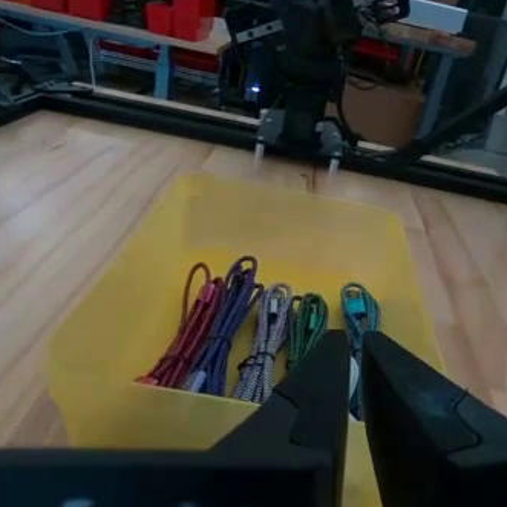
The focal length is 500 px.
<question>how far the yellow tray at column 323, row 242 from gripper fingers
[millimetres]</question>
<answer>About 322 mm straight-line.</answer>
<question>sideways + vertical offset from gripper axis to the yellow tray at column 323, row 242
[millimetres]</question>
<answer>Move 5 mm left and 67 mm down.</answer>
